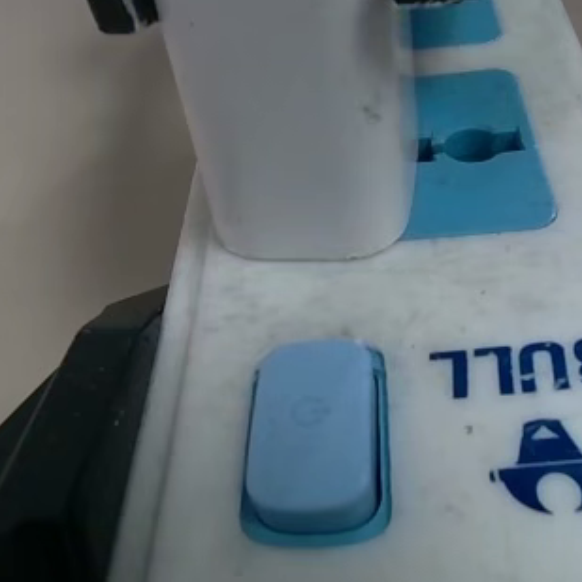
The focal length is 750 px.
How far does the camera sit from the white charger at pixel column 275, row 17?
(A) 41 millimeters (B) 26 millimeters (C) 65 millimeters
(C) 65 millimeters
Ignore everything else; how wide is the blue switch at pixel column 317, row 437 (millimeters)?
12 millimeters
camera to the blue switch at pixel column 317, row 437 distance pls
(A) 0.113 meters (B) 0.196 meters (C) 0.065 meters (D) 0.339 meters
(C) 0.065 meters
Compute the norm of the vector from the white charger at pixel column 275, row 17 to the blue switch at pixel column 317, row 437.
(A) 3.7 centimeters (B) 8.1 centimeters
(A) 3.7 centimeters
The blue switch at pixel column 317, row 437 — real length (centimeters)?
1.9 centimeters
